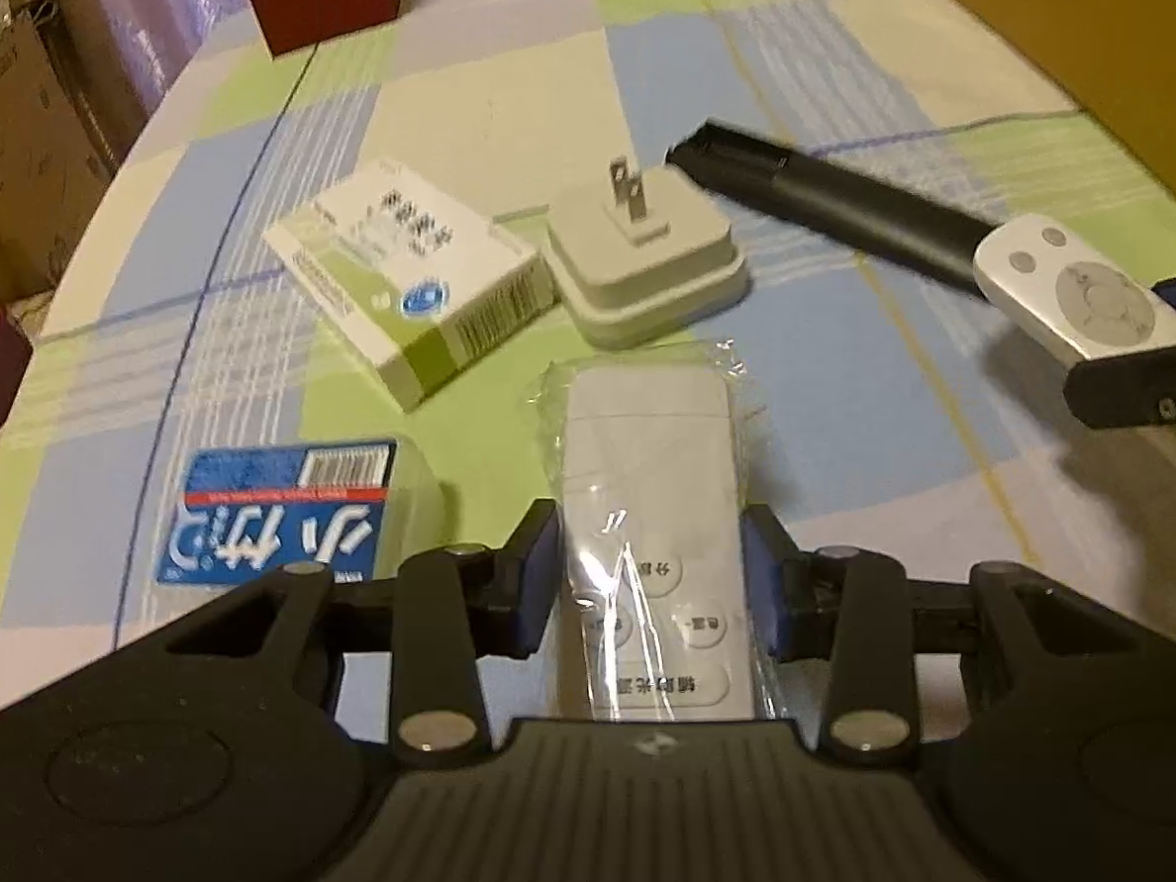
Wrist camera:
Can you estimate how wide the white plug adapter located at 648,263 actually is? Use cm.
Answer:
6.3cm
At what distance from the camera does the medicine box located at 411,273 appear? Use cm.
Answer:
25.8cm
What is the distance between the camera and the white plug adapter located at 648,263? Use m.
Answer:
0.243m
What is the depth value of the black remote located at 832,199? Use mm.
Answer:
281mm
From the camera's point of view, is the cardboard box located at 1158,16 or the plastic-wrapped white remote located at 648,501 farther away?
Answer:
the cardboard box
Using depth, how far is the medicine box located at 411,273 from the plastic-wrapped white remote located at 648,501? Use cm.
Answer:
14.9cm
